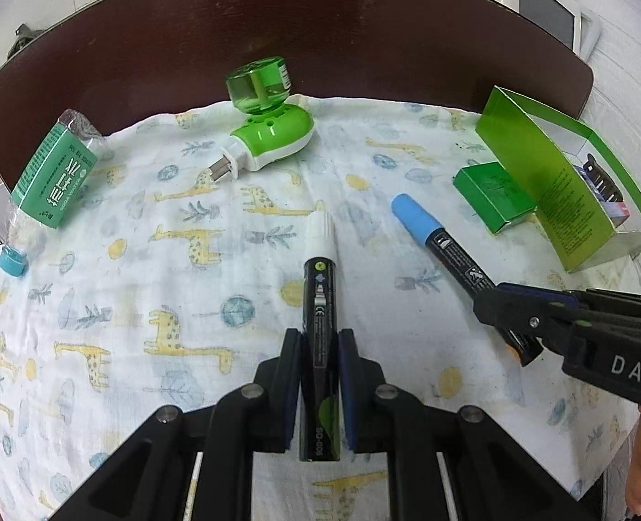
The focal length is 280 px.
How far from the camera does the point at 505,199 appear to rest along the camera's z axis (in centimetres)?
18.9

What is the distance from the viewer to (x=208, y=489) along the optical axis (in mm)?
41

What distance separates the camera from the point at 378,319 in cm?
15.0

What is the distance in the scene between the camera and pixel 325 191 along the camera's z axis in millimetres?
199

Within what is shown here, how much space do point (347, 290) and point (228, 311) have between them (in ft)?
0.224

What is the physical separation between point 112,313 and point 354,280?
15.5 cm

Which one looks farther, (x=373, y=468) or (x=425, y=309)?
(x=425, y=309)

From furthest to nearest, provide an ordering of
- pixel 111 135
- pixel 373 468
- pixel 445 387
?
pixel 111 135, pixel 445 387, pixel 373 468

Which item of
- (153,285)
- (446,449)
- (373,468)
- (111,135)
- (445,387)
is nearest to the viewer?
(446,449)

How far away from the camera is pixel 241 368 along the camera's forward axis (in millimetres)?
131

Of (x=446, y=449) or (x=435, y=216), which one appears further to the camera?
(x=435, y=216)

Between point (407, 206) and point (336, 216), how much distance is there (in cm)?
4.9

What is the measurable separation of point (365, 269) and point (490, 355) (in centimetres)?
9.6

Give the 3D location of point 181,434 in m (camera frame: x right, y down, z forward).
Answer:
(-0.038, 0.047, 0.059)

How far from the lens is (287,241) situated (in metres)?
0.174

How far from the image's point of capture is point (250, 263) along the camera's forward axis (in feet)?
0.538

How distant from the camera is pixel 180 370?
0.127m

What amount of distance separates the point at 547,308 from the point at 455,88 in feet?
0.869

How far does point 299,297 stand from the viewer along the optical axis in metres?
0.155

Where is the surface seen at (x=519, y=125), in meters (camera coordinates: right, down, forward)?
(0.201, -0.139, 0.207)

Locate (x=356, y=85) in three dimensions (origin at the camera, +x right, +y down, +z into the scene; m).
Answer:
(0.034, -0.168, 0.229)

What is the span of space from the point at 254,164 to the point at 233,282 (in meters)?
0.090

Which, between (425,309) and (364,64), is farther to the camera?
(364,64)
